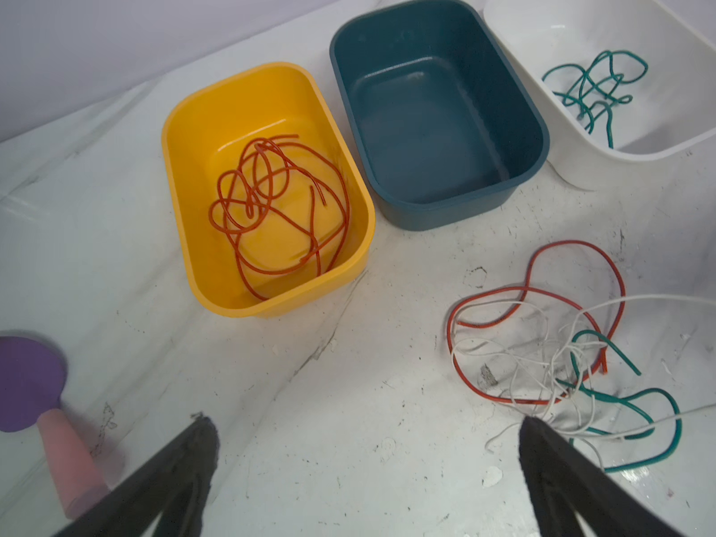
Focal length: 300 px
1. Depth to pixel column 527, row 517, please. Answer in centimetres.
22.5
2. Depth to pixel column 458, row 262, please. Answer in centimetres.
29.6
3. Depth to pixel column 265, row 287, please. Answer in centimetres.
31.0
